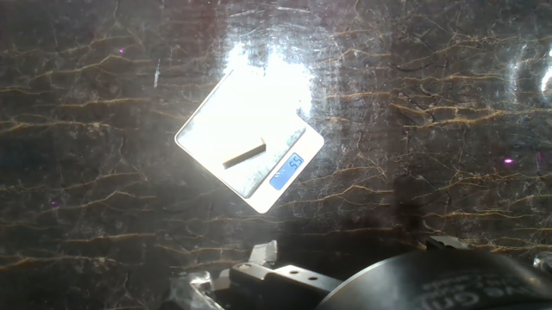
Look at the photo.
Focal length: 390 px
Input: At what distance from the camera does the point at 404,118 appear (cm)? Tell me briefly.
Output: The distance from the camera to the point at 404,118 is 42.3 centimetres.
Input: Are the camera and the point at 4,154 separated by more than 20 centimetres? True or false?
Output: True.
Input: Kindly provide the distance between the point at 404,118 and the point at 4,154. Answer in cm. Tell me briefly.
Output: Going straight from the point at 404,118 to the point at 4,154 covers 43.7 centimetres.
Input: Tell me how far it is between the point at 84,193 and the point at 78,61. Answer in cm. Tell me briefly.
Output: Going straight from the point at 84,193 to the point at 78,61 covers 14.3 centimetres.
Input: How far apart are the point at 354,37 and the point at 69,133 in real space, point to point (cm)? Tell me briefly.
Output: The straight-line distance between the point at 354,37 and the point at 69,133 is 32.5 centimetres.
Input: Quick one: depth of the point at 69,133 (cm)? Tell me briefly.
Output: The point at 69,133 lies at roughly 42.6 centimetres from the camera.
